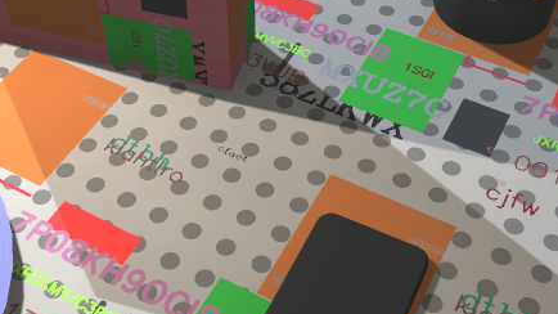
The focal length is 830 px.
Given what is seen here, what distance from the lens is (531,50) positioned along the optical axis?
0.606 metres

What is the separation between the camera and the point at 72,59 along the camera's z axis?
0.597 metres

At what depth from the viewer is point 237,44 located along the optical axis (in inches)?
22.23

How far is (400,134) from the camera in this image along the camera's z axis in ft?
1.821

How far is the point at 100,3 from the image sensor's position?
547 mm

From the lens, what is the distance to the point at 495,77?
0.589m

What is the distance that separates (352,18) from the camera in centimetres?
62.7

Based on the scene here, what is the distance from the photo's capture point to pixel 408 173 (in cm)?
53.5

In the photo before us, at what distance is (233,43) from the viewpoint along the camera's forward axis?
55.4 cm
